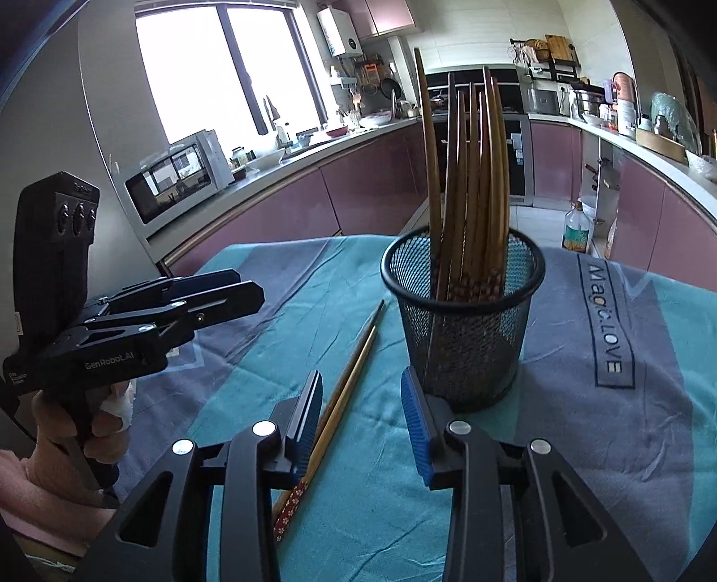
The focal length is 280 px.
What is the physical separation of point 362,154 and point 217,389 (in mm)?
1323

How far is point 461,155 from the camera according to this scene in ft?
0.467

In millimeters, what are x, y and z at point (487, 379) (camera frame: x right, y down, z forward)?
(72, 40, 141)

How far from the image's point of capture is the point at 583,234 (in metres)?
1.127

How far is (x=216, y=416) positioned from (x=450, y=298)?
206 mm

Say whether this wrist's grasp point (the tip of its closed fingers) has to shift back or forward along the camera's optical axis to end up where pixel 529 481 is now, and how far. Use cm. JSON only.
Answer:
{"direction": "back", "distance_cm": 8.1}

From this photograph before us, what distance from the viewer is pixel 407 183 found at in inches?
70.68

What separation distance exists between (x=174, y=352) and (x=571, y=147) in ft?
7.731

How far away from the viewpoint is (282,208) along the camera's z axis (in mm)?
837

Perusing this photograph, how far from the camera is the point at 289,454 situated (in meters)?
0.064

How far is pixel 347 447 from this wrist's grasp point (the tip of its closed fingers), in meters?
0.061

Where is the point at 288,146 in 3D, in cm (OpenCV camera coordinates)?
(-41.1, -93.5, 133.8)

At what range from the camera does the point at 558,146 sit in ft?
4.382

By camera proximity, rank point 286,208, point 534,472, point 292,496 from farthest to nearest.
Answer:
point 286,208 > point 292,496 > point 534,472

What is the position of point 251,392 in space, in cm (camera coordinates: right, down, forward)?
(-9.2, 7.0, 21.2)

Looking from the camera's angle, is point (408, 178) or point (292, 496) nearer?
point (292, 496)

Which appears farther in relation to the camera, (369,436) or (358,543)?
(369,436)

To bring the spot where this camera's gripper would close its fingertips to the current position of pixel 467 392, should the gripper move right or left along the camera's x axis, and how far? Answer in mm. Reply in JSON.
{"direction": "right", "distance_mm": 61}

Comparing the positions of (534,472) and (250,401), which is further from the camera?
(250,401)

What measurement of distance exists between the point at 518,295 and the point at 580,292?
0.560 ft

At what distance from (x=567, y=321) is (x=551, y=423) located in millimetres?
95

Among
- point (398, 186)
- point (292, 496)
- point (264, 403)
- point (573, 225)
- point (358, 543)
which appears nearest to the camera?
point (358, 543)

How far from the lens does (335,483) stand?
0.471ft

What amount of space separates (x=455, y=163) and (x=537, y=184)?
7.159 feet

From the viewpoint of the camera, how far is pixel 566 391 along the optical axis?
0.462 ft

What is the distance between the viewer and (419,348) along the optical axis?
15.0cm

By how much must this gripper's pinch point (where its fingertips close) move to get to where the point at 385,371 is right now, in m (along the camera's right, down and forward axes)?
(0.017, 0.009, 0.069)
